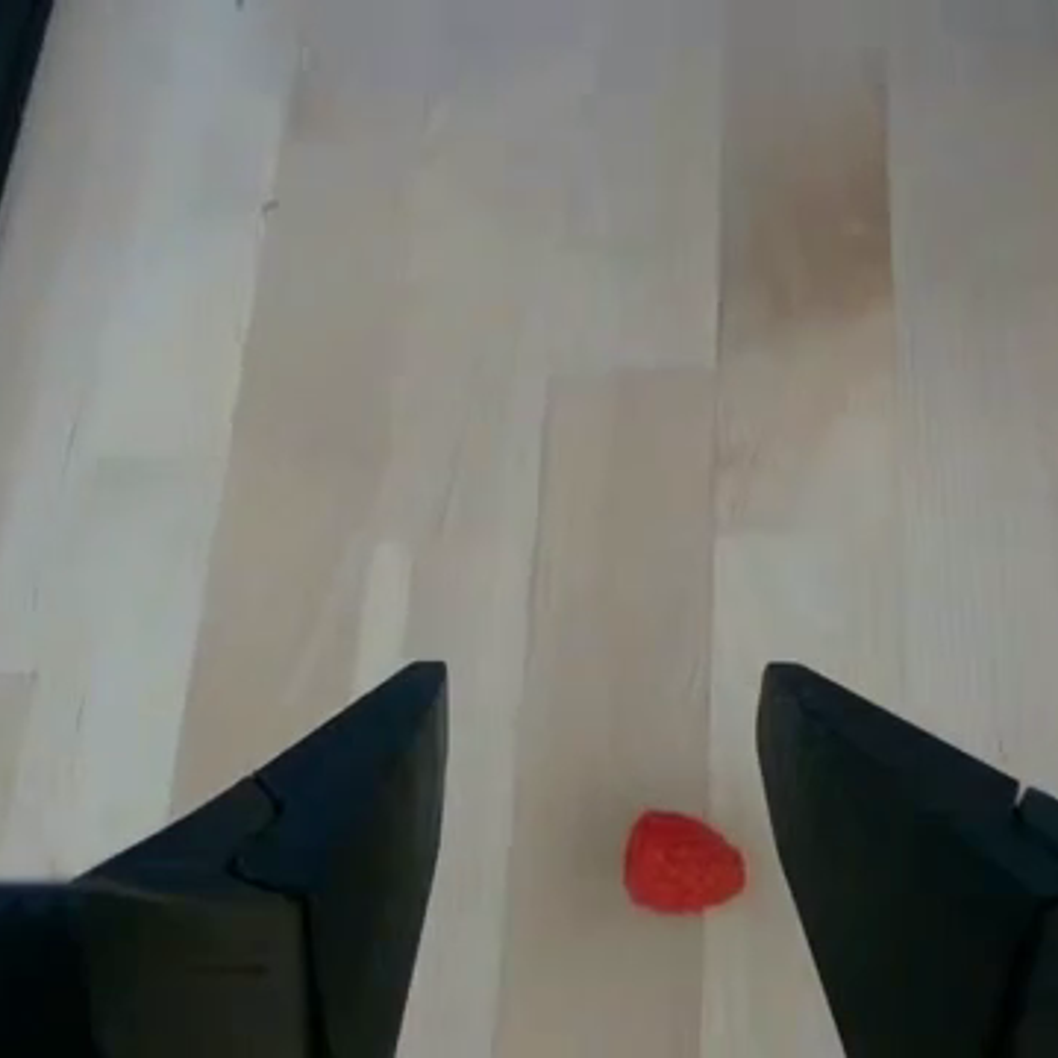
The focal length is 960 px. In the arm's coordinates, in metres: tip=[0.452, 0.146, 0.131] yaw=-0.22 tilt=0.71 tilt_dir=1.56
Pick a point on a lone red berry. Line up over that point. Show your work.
Lone red berry: at (683, 862)
Spot straight below the gripper: (662, 795)
Offset right in the picture ≈ 0.005 m
Offset up in the picture ≈ -0.016 m
Picture right, in the arm's axes = (cos(yaw), sin(yaw)) = (cos(-0.22), sin(-0.22)) = (0.976, -0.218)
Picture up, in the arm's axes = (-sin(yaw), cos(yaw)) = (0.218, 0.976)
Move = offset right * picture right + offset up * picture up = 0.005 * (0.976, -0.218) + (-0.016) * (0.218, 0.976) = (0.001, -0.017) m
New position = tip + move = (0.452, 0.146) + (0.001, -0.017) = (0.453, 0.129) m
Length of the move = sqrt(0.001^2 + (-0.017)^2) = 0.017 m
Lined up before the move (within 0.02 m)? 0.017 < 0.02, so yes
